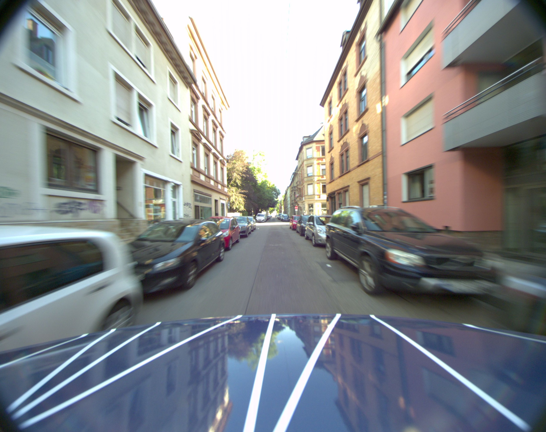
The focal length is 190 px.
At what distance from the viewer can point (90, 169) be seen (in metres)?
6.44

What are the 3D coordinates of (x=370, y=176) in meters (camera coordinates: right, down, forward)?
(6.19, -2.72, 12.38)

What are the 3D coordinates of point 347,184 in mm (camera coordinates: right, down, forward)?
(6179, -2798, 16202)

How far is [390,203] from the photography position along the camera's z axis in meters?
10.3

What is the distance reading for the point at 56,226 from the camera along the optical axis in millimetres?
5112

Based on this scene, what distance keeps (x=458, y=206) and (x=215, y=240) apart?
812 centimetres

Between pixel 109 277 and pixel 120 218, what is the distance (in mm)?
7391

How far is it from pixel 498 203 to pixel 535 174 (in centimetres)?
149

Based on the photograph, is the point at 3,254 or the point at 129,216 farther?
the point at 129,216

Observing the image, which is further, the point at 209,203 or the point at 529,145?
the point at 209,203

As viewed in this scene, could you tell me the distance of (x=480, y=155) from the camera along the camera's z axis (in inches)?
242

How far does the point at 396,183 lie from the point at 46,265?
11627mm

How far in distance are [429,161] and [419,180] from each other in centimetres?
189

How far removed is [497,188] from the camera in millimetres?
6178

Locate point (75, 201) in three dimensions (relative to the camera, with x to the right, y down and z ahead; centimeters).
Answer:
(-577, -49, 558)

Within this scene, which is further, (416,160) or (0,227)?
(416,160)

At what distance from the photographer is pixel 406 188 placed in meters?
9.11

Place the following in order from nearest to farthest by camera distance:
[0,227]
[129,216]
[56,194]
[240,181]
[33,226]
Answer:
[0,227]
[33,226]
[56,194]
[129,216]
[240,181]

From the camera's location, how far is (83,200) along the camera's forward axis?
5.83 meters

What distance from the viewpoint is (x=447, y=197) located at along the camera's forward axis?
6.83 metres

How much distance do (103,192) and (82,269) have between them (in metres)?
5.89

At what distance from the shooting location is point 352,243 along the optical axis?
4.45 meters

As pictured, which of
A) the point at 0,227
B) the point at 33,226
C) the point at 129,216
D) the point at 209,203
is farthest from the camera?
the point at 209,203
